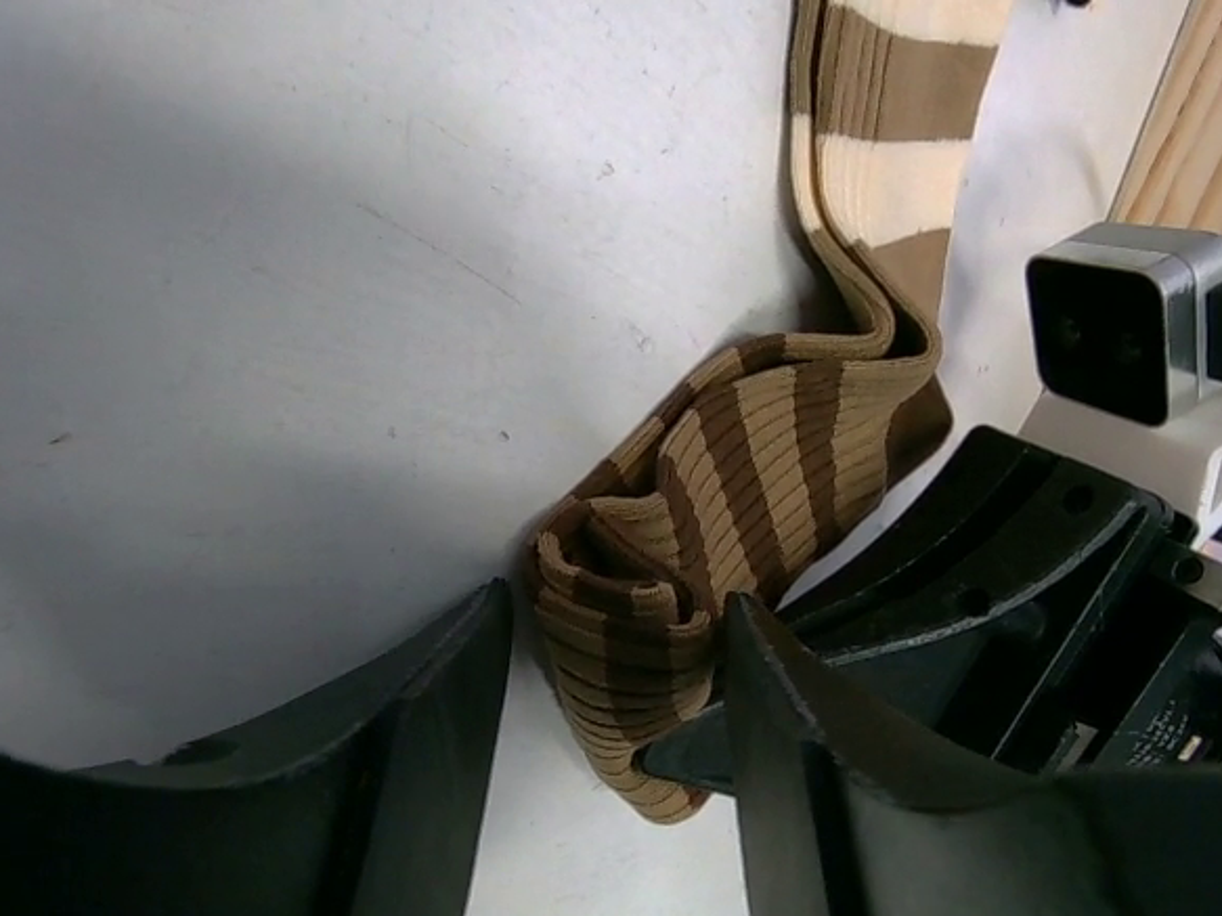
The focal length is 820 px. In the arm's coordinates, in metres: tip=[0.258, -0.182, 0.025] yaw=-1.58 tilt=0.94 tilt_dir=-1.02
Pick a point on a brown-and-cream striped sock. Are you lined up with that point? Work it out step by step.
Brown-and-cream striped sock: at (776, 445)
Where the gripper would land, going straight down: (612, 605)
Gap right in the image: about 0.062 m
Gap up in the image: about 0.013 m
Image right, in the arm's axes = (cos(yaw), sin(yaw)) = (cos(-1.58), sin(-1.58)) = (-0.009, -1.000)
Image up, in the arm's axes = (-sin(yaw), cos(yaw)) = (1.000, -0.009)
Move = gap right * image right + gap up * image up = 0.062 * (-0.009, -1.000) + 0.013 * (1.000, -0.009) = (0.012, -0.062) m
Goal = tip + move = (0.258, -0.182) + (0.012, -0.062) = (0.270, -0.244) m
Length of the move = sqrt(0.012^2 + (-0.062)^2) = 0.063 m
Lined up (within 0.02 m)? 0.063 >= 0.02, so no
